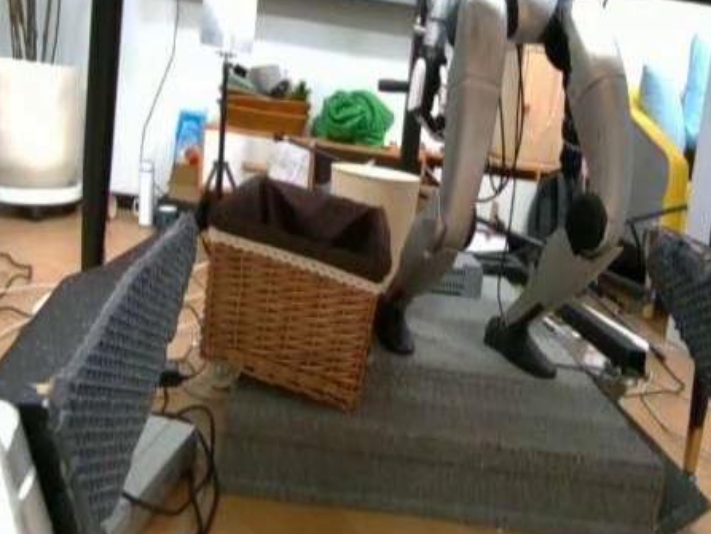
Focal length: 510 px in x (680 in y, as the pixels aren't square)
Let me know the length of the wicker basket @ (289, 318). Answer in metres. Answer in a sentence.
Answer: Judging from the image, the wicker basket @ (289, 318) is about 0.295 metres long.
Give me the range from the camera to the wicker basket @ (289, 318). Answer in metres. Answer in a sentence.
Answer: The distance from the camera to the wicker basket @ (289, 318) is 0.896 metres.
